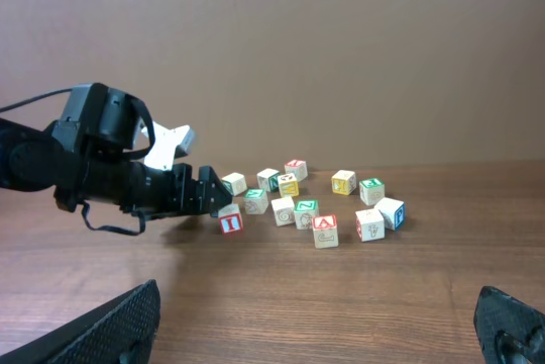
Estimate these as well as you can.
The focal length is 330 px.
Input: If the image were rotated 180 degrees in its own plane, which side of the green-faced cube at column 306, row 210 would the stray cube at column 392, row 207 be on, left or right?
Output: Left
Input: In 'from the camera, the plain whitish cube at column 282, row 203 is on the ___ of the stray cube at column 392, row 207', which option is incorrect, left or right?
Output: Right
